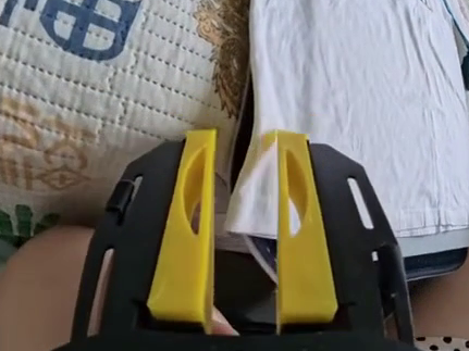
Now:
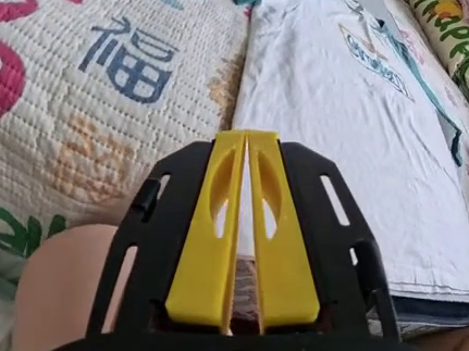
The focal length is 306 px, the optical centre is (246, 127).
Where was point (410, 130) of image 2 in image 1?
[429, 48]
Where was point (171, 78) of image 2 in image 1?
[140, 12]
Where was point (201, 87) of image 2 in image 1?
[185, 19]
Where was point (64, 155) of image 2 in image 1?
[4, 151]
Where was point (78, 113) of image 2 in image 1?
[8, 92]
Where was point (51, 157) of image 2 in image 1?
out of view
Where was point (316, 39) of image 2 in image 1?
out of view
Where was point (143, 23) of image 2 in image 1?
out of view
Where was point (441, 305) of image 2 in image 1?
[441, 255]
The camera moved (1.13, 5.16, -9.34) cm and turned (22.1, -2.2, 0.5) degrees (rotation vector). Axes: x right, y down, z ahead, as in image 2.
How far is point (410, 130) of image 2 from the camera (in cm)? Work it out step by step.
Match in image 1: (429, 48)
Lens distortion: too large to triangulate
Estimated depth ≈ 57.2 cm
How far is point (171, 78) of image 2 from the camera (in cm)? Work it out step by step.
Match in image 1: (140, 12)
Lens distortion: too large to triangulate
Estimated depth ≈ 30.9 cm
